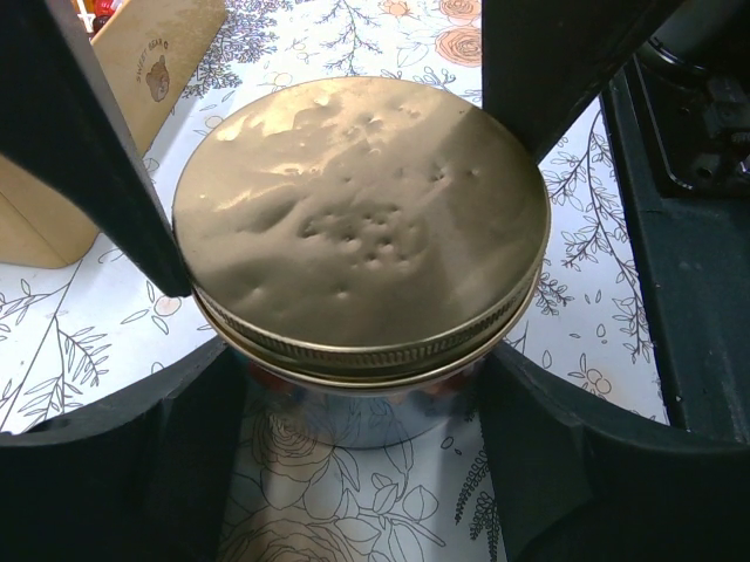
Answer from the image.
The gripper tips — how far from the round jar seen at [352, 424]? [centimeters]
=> 4.0
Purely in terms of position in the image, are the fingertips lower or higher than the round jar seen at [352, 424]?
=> higher
